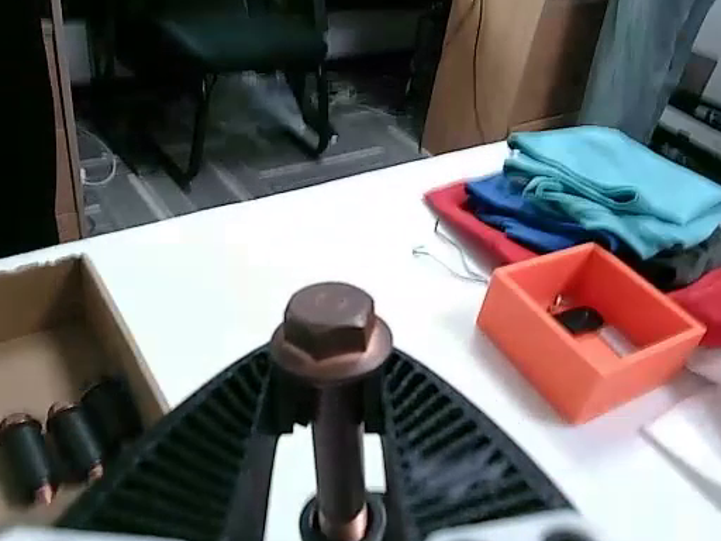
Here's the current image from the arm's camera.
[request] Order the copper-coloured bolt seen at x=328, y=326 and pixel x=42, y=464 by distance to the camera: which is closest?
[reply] the copper-coloured bolt seen at x=328, y=326
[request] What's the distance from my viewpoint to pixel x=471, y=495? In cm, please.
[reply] 8.8 centimetres
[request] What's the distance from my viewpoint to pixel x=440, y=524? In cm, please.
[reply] 8.2 centimetres
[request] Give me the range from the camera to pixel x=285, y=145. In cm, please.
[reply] 203.4 centimetres
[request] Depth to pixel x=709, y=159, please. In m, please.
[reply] 2.338 metres
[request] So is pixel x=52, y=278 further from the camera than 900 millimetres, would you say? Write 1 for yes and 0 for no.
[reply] 0
